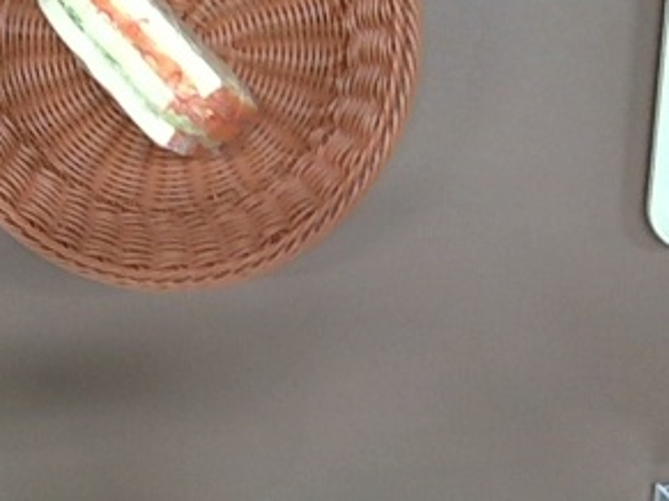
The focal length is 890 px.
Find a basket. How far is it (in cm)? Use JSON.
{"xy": [311, 168], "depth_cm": 56.9}
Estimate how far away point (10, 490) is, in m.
0.669
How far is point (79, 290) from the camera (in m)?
0.621
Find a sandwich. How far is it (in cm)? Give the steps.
Location: (148, 47)
Endpoints: (102, 86), (172, 16)
Apparent size = sqrt((172 - 102)**2 + (86 - 16)**2) = 99 px
Physical size ~ 5.2 cm
Depth = focal length * physical size / apparent size = 890 * 5.2 / 99 = 46.7 cm
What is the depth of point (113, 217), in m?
0.585
